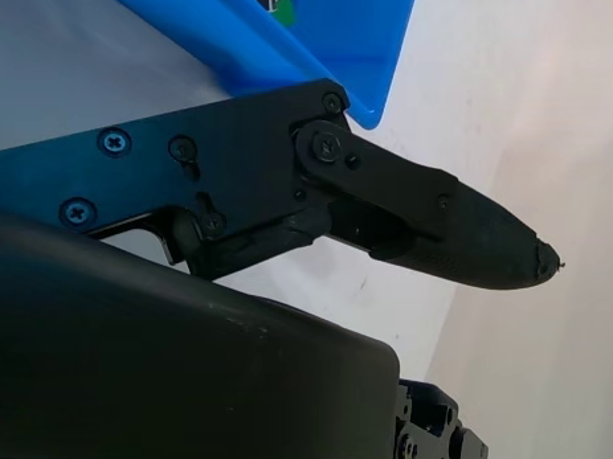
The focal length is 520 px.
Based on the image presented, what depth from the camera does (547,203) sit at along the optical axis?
74.3cm

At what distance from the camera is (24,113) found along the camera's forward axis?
8.15 inches

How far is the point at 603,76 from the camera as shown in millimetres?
744

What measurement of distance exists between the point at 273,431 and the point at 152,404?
0.056 ft

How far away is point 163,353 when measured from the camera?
6.3 centimetres

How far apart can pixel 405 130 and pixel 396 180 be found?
13.07 inches

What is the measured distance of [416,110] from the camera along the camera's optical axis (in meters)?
0.42

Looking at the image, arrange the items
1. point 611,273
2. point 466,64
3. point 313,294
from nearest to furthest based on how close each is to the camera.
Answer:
point 313,294, point 466,64, point 611,273

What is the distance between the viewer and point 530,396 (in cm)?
67.1

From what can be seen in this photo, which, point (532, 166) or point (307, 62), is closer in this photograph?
point (307, 62)

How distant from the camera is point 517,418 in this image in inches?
26.46

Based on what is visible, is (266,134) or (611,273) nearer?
(266,134)

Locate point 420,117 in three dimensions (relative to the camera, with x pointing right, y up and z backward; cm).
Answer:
(9.5, 9.3, -42.2)

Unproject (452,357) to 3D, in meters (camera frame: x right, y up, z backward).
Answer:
(0.216, -0.190, -0.756)

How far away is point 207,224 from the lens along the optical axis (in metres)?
0.08

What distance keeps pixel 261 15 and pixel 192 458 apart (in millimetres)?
154

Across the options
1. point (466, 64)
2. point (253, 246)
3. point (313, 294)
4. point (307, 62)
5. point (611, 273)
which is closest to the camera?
point (253, 246)

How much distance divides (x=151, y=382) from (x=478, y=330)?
0.75 meters

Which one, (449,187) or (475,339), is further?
(475,339)

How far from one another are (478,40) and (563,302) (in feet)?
1.31

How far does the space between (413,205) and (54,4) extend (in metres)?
0.18

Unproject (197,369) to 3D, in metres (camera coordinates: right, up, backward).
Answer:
(-0.013, -0.017, -0.065)

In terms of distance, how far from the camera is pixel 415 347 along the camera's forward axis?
0.48 m
